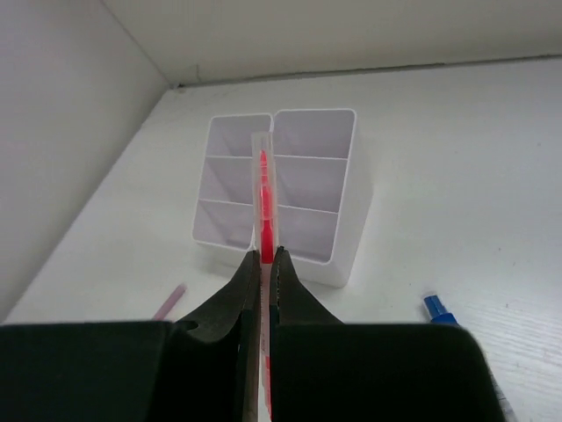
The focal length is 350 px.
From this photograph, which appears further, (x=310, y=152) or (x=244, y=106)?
(x=244, y=106)

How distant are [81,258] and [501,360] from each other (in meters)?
0.64

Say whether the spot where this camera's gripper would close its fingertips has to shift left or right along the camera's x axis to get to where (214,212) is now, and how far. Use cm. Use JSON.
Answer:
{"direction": "left", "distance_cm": 8.3}

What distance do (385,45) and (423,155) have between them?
218mm

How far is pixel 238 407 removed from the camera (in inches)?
2.70

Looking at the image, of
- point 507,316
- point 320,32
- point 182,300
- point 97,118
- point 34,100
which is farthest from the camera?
point 97,118

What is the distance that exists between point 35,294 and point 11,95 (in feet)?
1.15

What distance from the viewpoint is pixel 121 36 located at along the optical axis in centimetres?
75.5

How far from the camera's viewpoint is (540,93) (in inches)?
16.97

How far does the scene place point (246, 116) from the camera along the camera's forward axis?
413 mm

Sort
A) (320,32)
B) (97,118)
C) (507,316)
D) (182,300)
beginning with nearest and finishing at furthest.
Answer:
(507,316)
(182,300)
(320,32)
(97,118)

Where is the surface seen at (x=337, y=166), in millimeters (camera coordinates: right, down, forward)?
(57, -49, 361)

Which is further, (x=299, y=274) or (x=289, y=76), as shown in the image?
(x=289, y=76)

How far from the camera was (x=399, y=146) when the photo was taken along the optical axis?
0.47m

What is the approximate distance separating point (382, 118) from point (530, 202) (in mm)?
228

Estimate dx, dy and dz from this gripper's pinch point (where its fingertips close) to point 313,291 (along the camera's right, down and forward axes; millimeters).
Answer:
(41, 72, 258)

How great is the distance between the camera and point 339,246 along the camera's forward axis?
1.151ft

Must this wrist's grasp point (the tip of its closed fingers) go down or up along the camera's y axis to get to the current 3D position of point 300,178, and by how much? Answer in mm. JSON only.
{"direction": "up", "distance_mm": 60}

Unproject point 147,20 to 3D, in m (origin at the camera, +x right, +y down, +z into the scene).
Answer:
(-0.276, -0.395, 0.704)

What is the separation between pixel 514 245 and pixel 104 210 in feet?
2.15

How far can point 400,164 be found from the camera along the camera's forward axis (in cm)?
45.5

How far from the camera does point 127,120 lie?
78.9 centimetres

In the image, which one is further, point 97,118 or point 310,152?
point 97,118

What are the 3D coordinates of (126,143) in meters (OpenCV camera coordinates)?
(-0.358, -0.160, 0.792)

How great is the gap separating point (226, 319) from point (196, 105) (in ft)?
2.39

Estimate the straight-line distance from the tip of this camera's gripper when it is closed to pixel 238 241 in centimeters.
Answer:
34.5

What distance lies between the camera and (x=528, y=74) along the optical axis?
0.46 m
